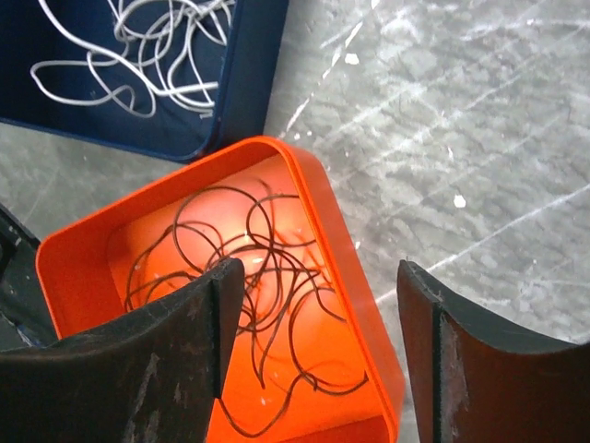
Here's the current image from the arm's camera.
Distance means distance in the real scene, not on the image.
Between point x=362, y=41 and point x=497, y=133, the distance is 10.1 centimeters.
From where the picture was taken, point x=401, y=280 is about 13.4 centimeters away.
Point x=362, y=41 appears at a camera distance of 24.8 centimeters.
